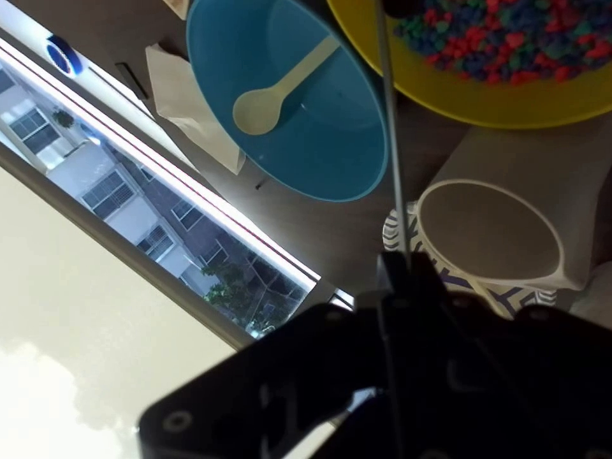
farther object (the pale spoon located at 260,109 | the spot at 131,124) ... the spot at 131,124
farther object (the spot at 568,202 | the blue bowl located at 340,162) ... the blue bowl located at 340,162
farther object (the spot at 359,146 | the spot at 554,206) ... the spot at 359,146
